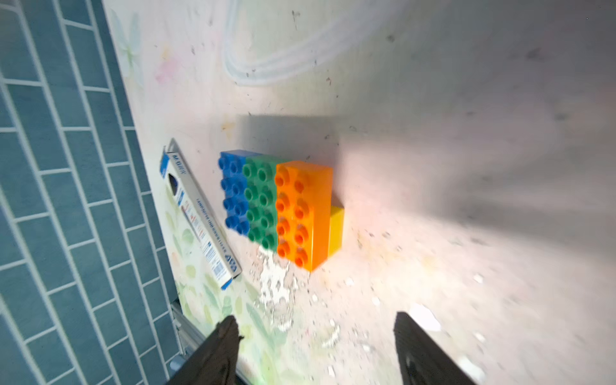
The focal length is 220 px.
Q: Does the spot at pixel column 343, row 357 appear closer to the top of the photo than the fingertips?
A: no
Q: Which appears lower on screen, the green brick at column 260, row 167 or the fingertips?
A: the fingertips
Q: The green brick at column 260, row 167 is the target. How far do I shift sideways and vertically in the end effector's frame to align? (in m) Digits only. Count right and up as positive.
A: (-0.036, 0.040)
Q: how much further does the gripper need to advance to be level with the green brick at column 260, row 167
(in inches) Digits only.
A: 3.0
